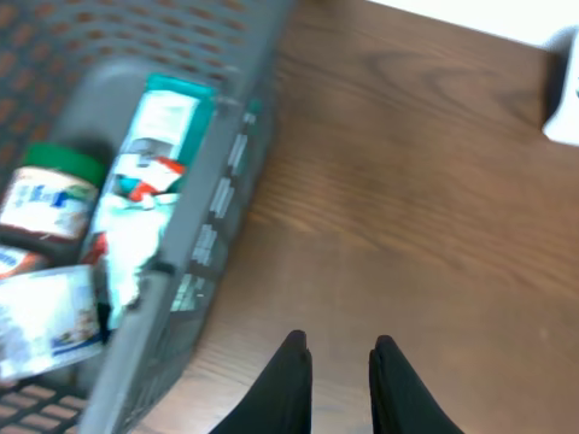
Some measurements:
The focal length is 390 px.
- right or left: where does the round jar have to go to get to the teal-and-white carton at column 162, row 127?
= right
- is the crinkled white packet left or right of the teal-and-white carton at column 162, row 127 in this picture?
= left
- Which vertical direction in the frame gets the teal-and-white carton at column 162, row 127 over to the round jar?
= down
